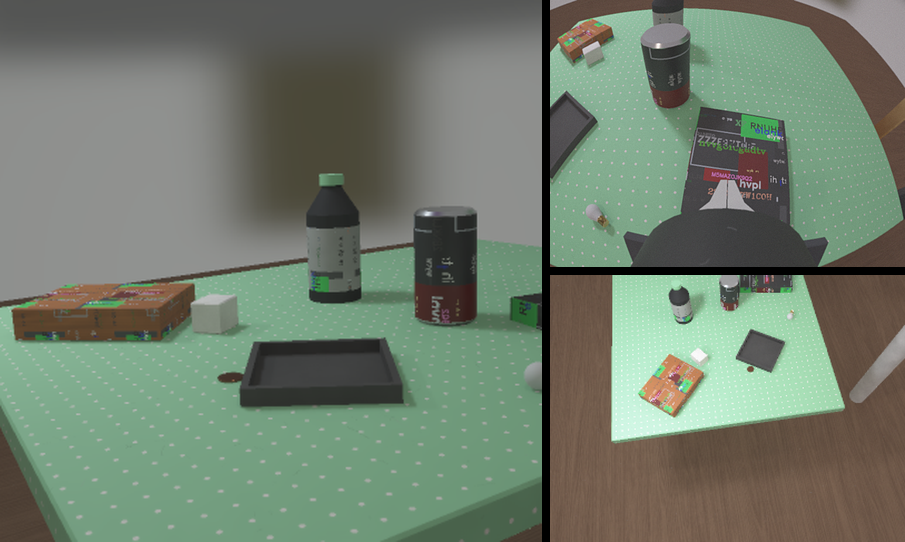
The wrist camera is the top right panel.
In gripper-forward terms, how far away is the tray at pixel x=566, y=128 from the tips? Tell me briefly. The axial distance from the jaws to the tray at pixel x=566, y=128 is 0.062m.
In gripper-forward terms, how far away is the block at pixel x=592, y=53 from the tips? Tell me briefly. The axial distance from the jaws to the block at pixel x=592, y=53 is 0.162m.
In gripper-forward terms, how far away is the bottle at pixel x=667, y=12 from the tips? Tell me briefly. The axial distance from the jaws to the bottle at pixel x=667, y=12 is 0.153m.
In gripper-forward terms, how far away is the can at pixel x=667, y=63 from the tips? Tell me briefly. The axial distance from the jaws to the can at pixel x=667, y=63 is 0.053m.
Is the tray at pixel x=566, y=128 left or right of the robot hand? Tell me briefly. Horizontally, the tray at pixel x=566, y=128 is offset from the gripper to the left.
